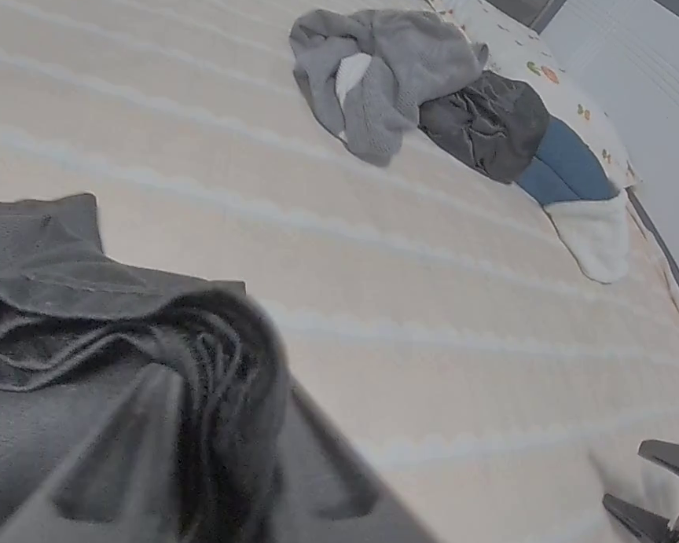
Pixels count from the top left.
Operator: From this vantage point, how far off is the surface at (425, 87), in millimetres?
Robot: roughly 374 millimetres
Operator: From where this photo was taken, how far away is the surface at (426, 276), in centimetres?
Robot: roughly 33.7 centimetres
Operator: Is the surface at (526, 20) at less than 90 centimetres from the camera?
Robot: no
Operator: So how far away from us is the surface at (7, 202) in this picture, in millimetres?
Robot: roughly 164 millimetres
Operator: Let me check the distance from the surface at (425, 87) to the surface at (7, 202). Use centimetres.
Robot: roughly 36.3 centimetres
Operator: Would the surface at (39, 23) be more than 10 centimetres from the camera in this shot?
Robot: yes
